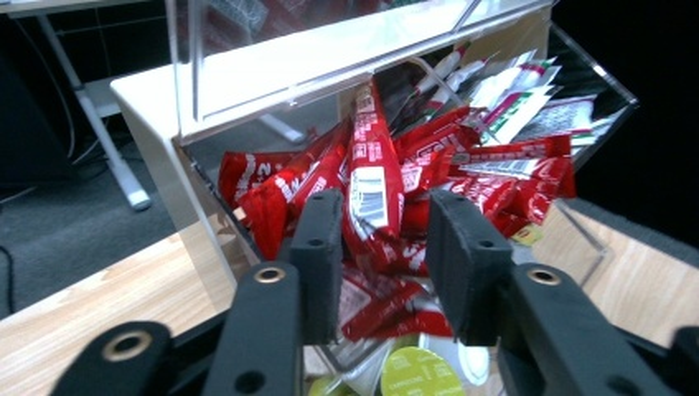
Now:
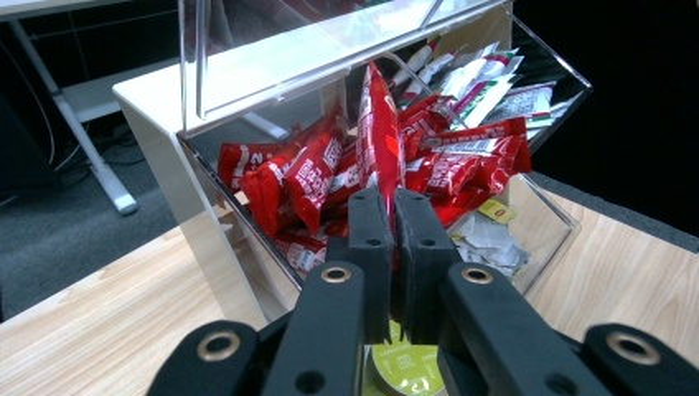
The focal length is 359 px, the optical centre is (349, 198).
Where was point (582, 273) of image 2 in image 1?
[610, 302]
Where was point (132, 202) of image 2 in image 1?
[146, 198]
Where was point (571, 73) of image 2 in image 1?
[612, 86]
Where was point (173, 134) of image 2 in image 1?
[168, 140]
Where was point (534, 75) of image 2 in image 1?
[572, 87]
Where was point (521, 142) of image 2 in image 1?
[567, 165]
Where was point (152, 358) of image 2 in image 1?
hidden
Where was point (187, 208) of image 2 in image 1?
[184, 217]
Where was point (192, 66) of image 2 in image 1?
[187, 67]
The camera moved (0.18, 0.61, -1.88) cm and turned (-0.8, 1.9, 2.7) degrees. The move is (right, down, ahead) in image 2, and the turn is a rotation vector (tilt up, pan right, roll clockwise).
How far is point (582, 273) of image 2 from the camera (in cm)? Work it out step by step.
Same point in image 1: (610, 302)
Lens distortion: small
Without the rotation = (610, 302) rotated by (0.8, -1.9, -2.7) degrees = (596, 282)
Shift in x = 596 - 582 = 14 px
Pixels from centre = 596 - 349 = 247 px
Depth = (focal length × move right - pixels from centre × move ahead) / shift = (359 × 0.18 - 247 × (-1.88)) / 14 = (64.62 - (-464.36)) / 14 = 528.98 / 14 = 37.8 cm
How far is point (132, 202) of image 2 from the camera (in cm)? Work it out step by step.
Same point in image 1: (146, 198)
Lens distortion: small
Without the rotation = (146, 198) rotated by (0.8, -1.9, -2.7) degrees = (130, 203)
Shift in x = 130 - 132 = -2 px, too small to triangulate
Depth by eye ≈ 142.5 cm
